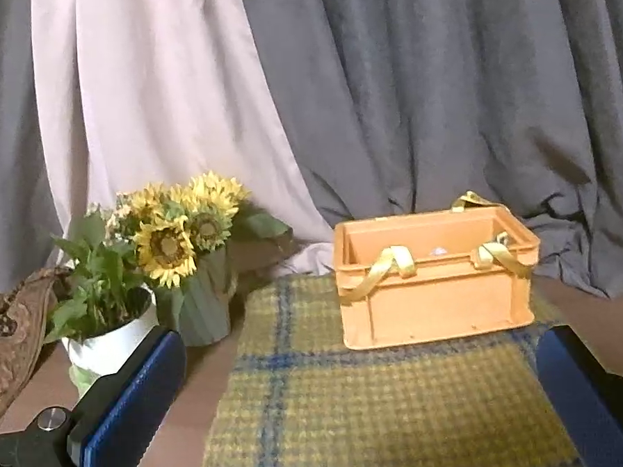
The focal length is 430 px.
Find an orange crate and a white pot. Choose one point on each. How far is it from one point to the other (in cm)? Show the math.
Orange crate: at (448, 281), depth ≈ 57.7 cm
White pot: at (101, 354), depth ≈ 41.0 cm
Difference across the image ≈ 42.8 cm
Depth difference = 57.7 − 41.0 = 16.7 cm
Distance = √(difference across the image² + depth difference²) = √(42.8² + 16.7²) = 45.9 cm
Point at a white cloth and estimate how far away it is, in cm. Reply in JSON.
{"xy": [147, 68], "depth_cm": 65.6}
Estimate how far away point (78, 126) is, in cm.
69.4
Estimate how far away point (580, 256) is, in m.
0.726
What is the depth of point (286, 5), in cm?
63.6
